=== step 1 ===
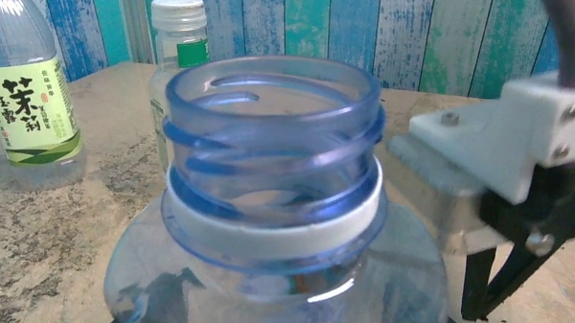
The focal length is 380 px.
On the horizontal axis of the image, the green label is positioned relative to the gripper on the left.
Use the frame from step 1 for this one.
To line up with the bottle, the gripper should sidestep left.
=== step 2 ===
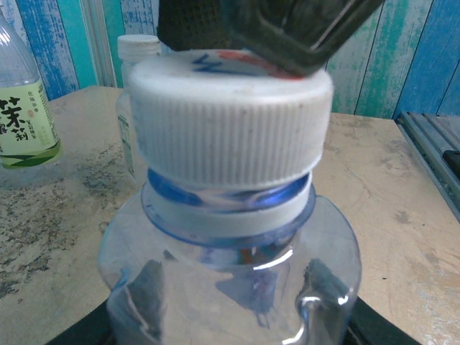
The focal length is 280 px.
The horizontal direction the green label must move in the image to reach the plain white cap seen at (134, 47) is right.
